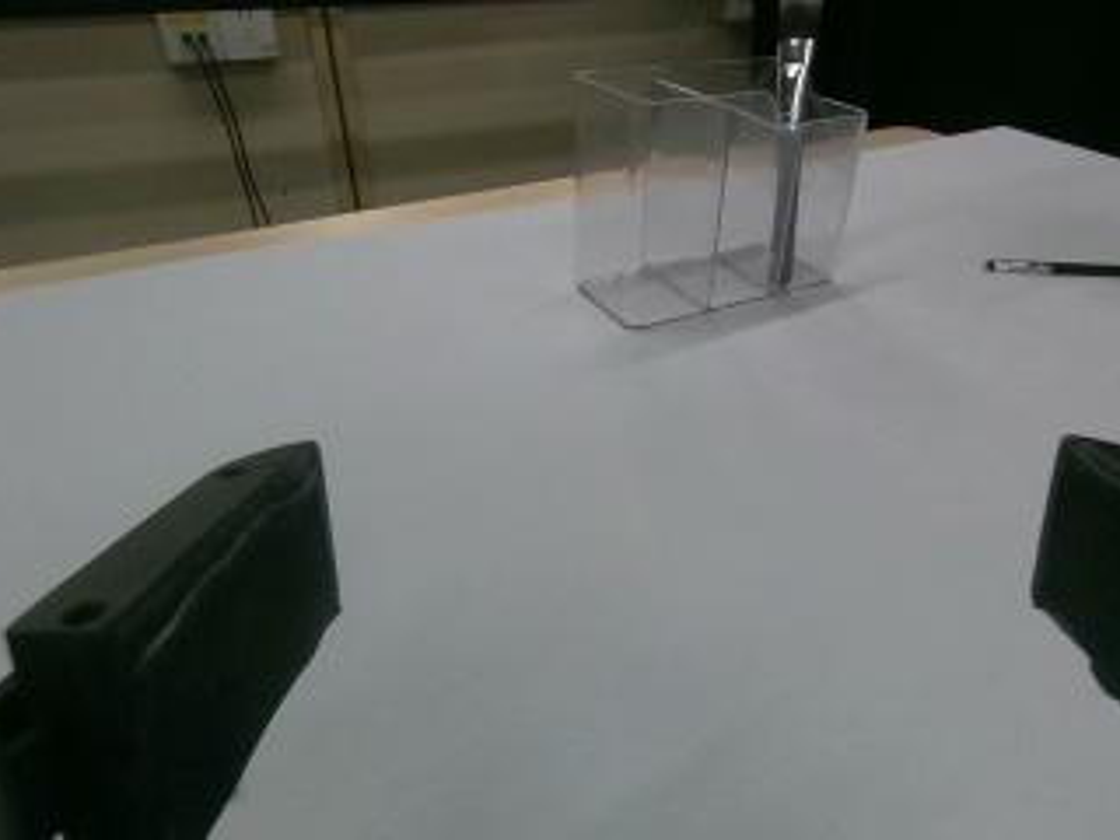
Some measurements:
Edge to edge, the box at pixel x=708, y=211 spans 5 in.
